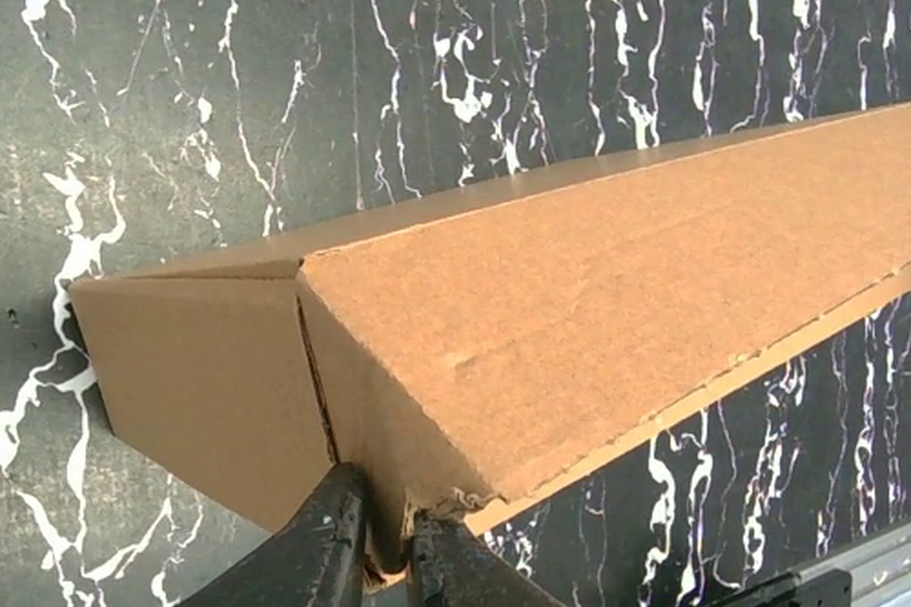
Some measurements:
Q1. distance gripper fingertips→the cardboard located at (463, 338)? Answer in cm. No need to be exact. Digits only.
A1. 4

